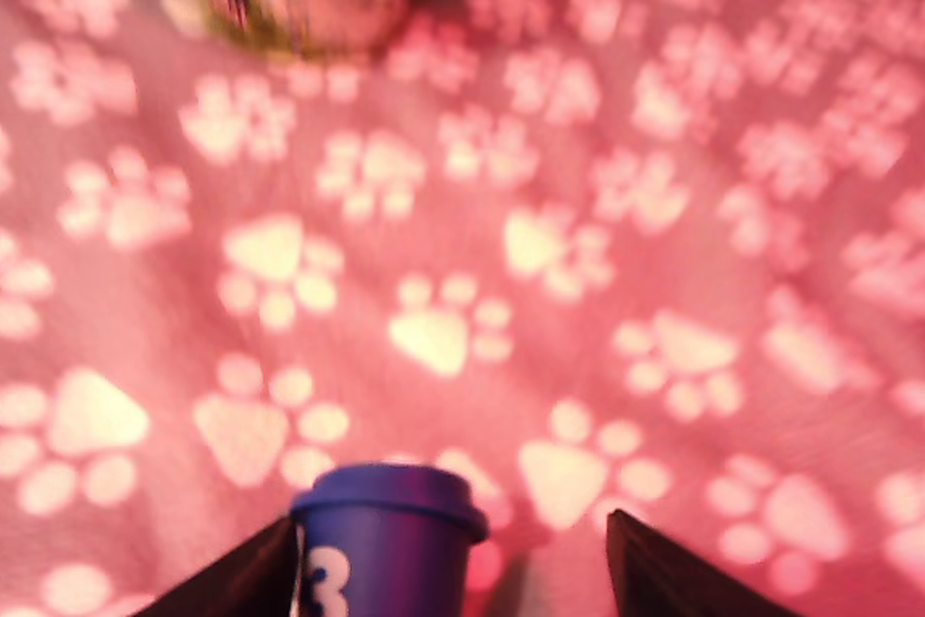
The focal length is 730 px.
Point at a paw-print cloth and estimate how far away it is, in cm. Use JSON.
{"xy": [431, 304], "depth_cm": 17.5}
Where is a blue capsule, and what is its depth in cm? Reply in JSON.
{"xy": [385, 612], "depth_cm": 10.6}
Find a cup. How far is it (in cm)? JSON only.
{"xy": [304, 13], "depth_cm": 21.0}
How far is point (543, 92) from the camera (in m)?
0.22
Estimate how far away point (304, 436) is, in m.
0.15
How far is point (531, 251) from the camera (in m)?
0.19
